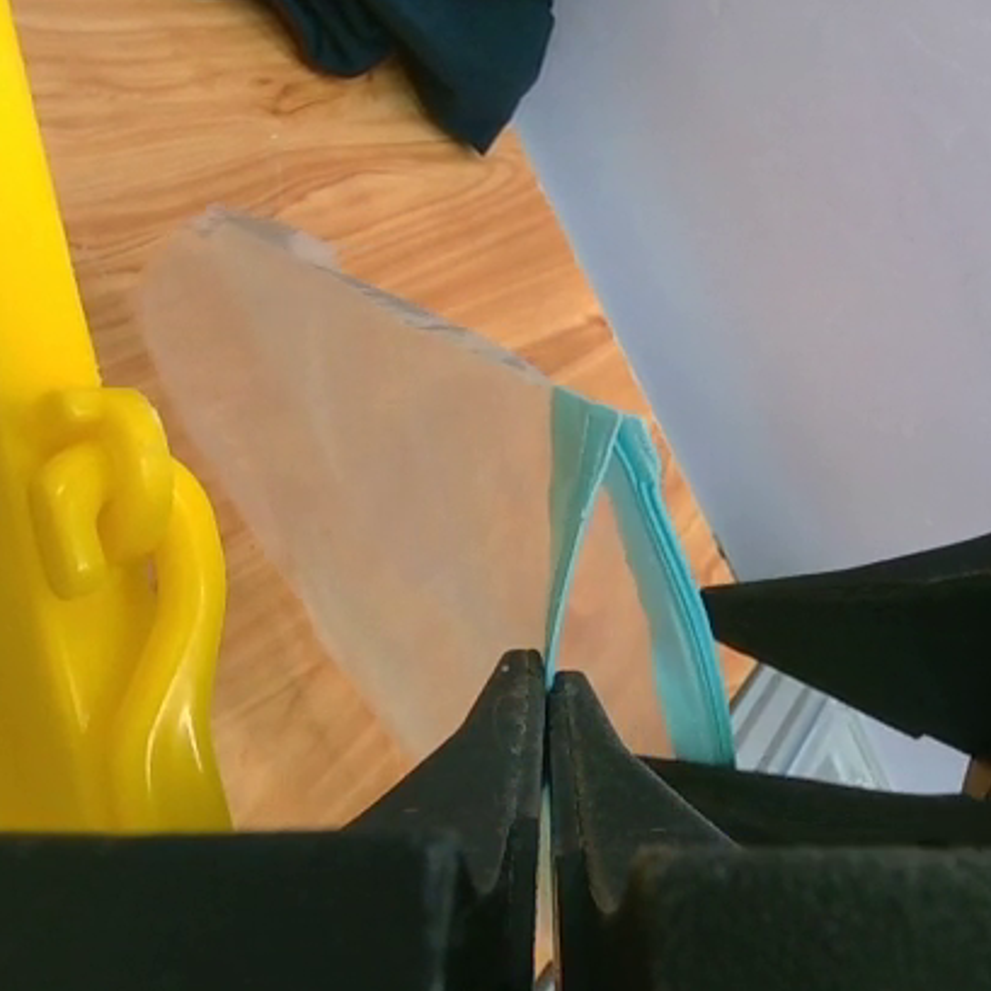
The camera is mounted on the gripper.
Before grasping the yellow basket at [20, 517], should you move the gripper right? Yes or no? No
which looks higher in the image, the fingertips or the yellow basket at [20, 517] The yellow basket at [20, 517]
